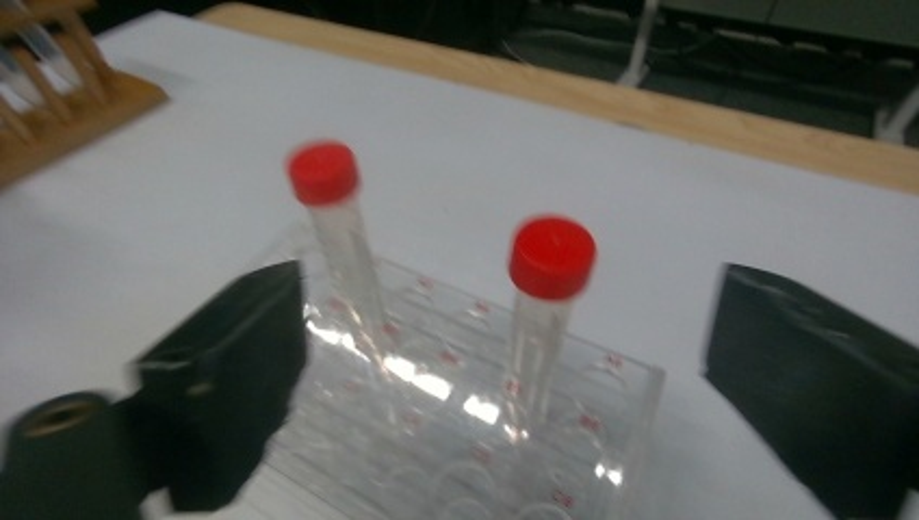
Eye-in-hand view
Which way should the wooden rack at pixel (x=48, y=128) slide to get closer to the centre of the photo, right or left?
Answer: right
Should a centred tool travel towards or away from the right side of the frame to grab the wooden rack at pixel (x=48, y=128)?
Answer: away from
